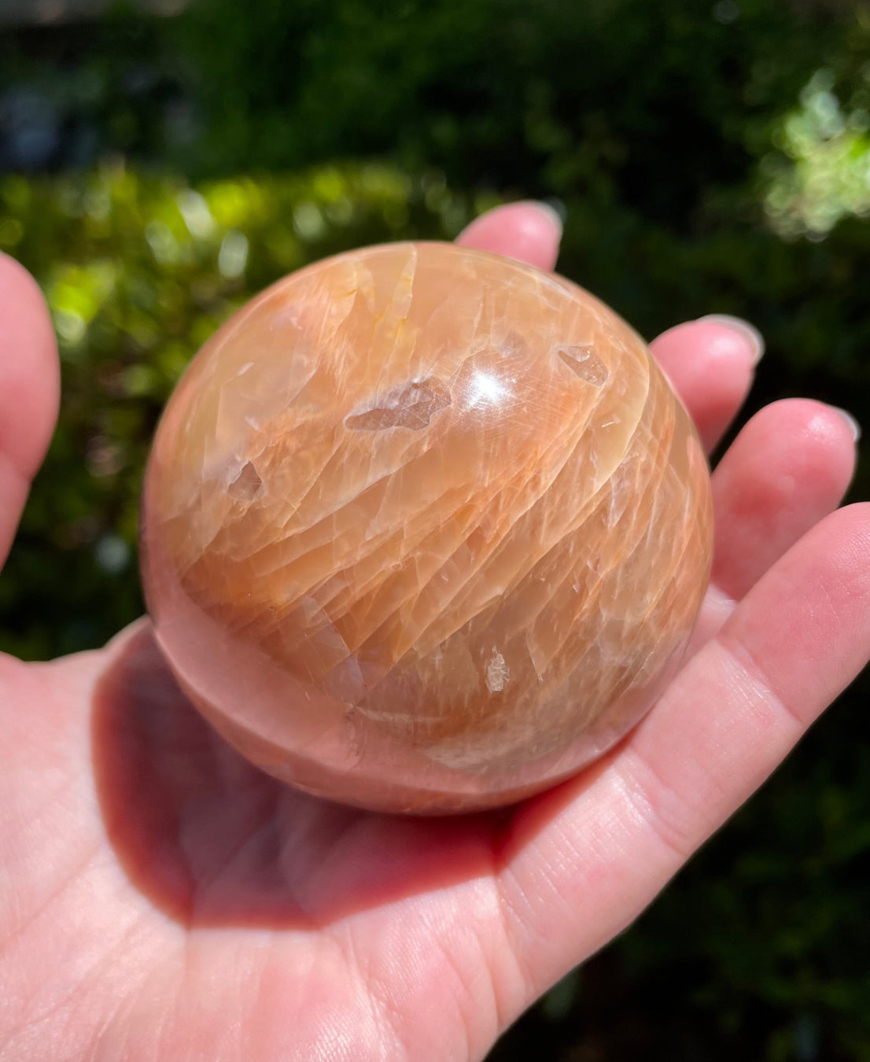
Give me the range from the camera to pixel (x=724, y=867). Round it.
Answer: I'd say 23cm.
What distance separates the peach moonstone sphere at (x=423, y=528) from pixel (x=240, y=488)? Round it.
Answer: Looks like 2cm.
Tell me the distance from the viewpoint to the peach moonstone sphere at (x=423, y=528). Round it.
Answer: That's 16cm.
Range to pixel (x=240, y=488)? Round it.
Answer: Pixel (x=240, y=488) sits about 16cm away.
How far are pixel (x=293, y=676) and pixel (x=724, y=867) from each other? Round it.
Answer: ~10cm
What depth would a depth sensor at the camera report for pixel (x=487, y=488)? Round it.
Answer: Looks like 16cm.
